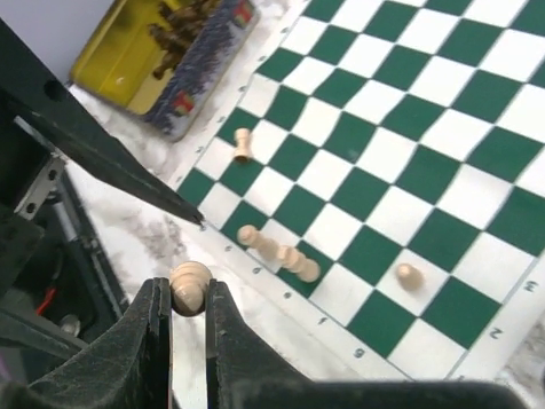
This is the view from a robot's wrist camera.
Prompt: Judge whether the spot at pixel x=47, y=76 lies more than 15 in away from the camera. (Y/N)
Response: N

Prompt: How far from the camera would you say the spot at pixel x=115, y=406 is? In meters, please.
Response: approx. 0.059 m

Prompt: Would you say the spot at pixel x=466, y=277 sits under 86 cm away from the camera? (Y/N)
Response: Y

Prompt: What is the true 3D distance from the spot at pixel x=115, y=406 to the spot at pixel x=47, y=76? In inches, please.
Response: approx. 6.5 in

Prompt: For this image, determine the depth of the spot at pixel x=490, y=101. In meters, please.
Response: approx. 0.392 m

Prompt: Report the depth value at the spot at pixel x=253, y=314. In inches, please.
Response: approx. 16.2 in

